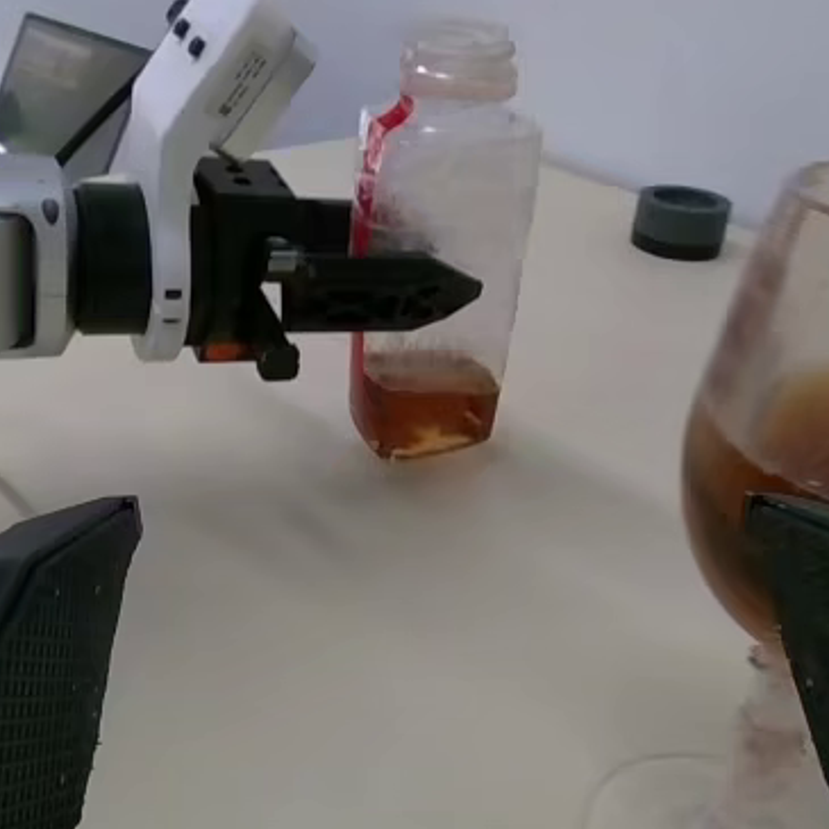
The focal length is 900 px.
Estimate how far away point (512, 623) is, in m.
0.304
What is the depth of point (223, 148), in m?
0.301
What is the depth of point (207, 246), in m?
0.295
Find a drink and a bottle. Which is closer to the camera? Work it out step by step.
Drink: pixel (421, 400), depth ≈ 36.6 cm
Bottle: pixel (450, 155), depth ≈ 30.2 cm
Comparison: 30.2 < 36.6
Closer to the camera: bottle
